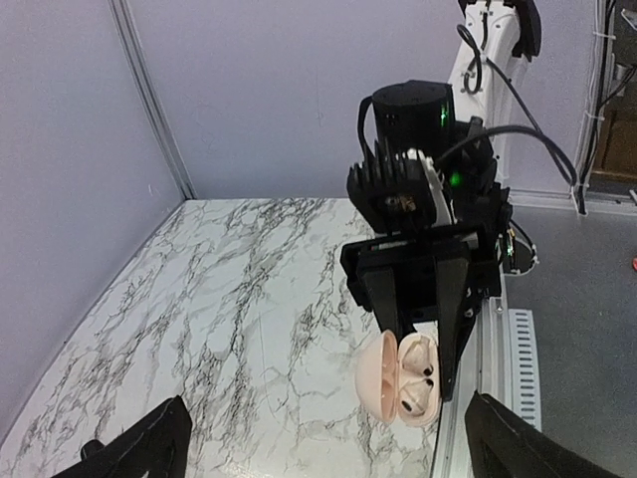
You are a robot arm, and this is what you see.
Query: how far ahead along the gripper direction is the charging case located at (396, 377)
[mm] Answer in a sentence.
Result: In the gripper's forward direction, the gap from the tips to the charging case located at (396, 377) measures 53 millimeters.
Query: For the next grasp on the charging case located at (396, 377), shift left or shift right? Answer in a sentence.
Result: For alignment with the charging case located at (396, 377), the direction of travel is right.
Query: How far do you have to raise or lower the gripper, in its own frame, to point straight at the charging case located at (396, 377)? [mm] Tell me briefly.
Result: It's 38 millimeters down.
